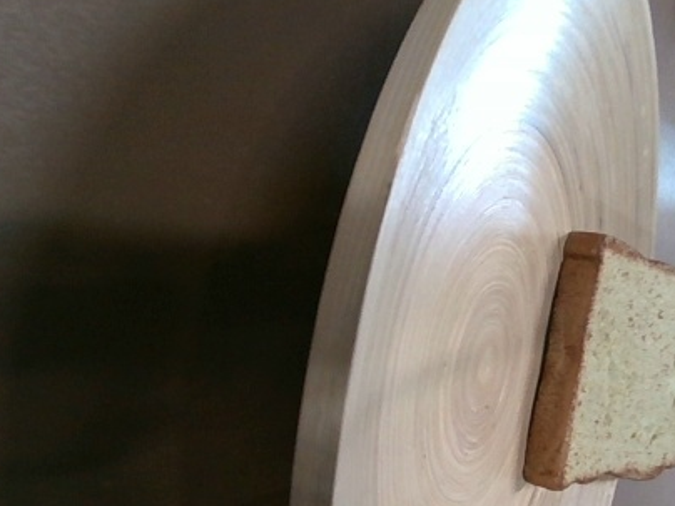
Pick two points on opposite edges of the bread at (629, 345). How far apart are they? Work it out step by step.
Real size ~ 10.0 cm
Edge pixels: (604, 476), (646, 260)
Apparent size = sqrt((646 - 604)**2 + (476 - 260)**2) = 220 px
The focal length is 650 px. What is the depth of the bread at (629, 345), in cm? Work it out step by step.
Depth = focal length * real size / apparent size = 650 * 10.0 / 220 = 29.5 cm
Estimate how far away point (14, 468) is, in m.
0.125
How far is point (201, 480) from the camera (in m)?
0.163
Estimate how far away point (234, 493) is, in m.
0.173
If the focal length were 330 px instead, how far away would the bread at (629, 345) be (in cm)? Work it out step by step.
Depth = focal length * real size / apparent size = 330 * 10.0 / 220 = 15.0 cm
